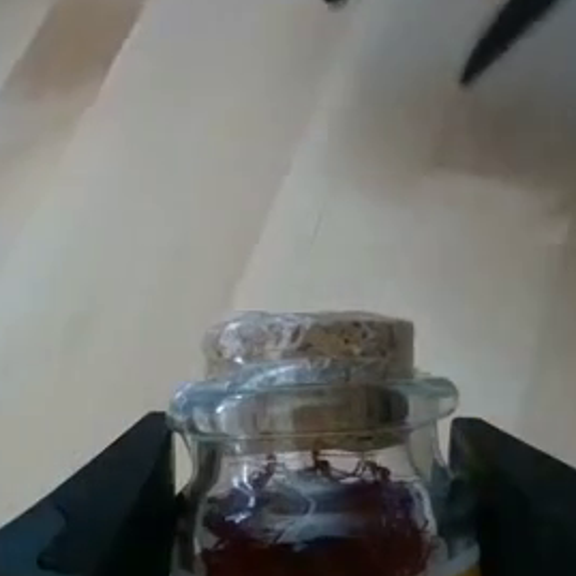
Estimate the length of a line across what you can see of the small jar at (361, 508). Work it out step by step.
Real size ≈ 3.5 cm
Opposite edges: (183, 513), (470, 506)
Apparent size = √((470 − 183)² + (513 − 506)²) = 287 px
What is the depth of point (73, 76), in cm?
29.4
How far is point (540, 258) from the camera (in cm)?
21.0
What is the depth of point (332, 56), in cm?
26.2
